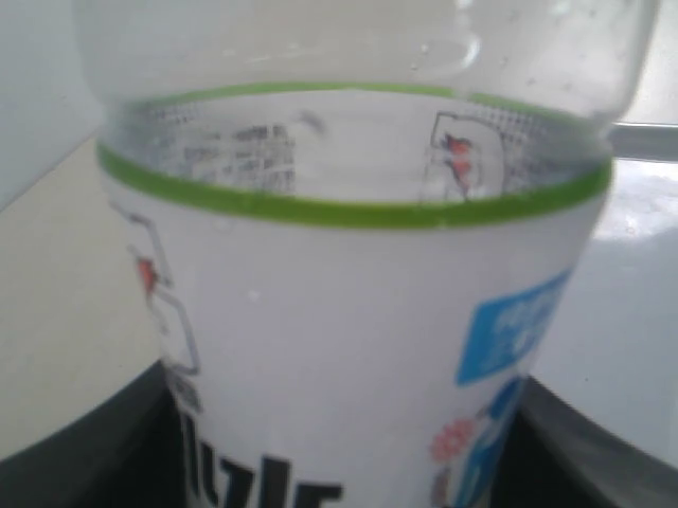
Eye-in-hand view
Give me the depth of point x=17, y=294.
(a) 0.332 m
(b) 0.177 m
(a) 0.332 m
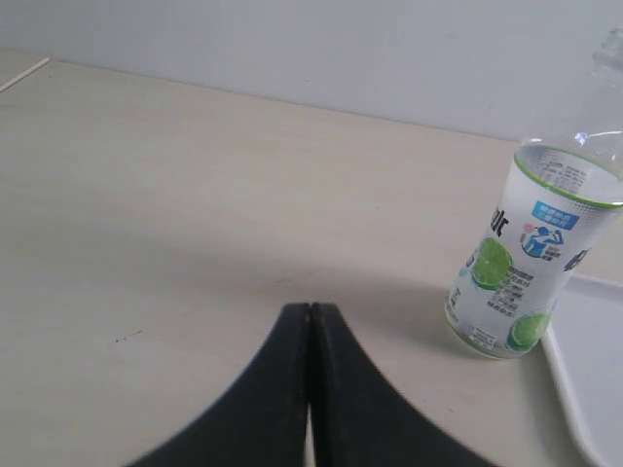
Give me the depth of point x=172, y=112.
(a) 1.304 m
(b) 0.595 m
(b) 0.595 m
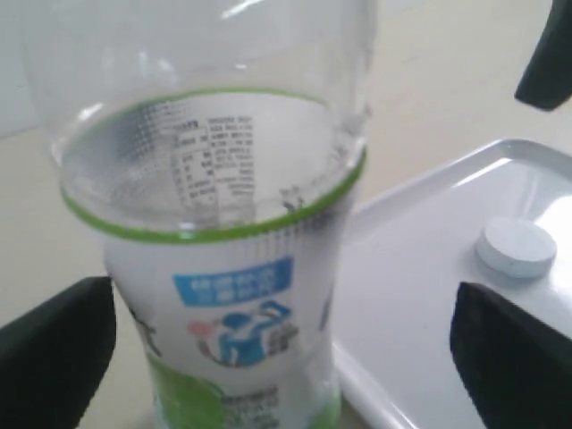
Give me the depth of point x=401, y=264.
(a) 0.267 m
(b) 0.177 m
(a) 0.267 m
